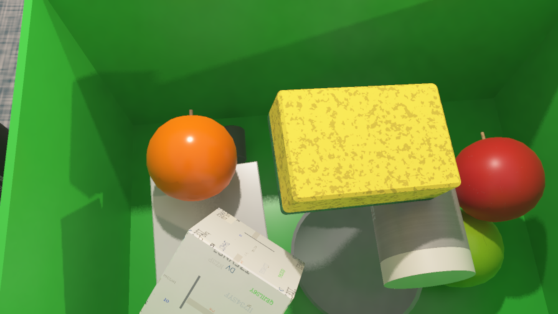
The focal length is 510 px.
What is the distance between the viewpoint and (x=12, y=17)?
0.565 metres

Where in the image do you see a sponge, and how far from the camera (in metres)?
[360, 147], 0.297 metres

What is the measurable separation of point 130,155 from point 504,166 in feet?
1.098

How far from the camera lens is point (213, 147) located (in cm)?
33.8

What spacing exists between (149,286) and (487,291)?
30.4 cm

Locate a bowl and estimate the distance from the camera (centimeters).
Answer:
(345, 265), 44.8 centimeters

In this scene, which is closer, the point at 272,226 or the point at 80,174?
the point at 80,174

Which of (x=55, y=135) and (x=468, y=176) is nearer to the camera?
(x=55, y=135)

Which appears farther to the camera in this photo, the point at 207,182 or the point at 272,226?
the point at 272,226

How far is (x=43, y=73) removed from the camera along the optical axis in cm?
31.4

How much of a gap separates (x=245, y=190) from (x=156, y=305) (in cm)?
11.9

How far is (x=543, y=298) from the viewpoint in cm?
45.1

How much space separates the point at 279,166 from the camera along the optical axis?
307 mm

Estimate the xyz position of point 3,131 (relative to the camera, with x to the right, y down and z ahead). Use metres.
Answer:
(-0.210, -0.019, 0.385)

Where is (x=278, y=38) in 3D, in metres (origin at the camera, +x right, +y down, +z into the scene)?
(-0.001, -0.091, 0.390)

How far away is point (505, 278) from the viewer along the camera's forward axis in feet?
1.501

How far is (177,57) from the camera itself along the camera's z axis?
40.3cm

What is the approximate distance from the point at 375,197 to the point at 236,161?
0.108m

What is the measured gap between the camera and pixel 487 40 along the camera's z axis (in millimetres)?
416
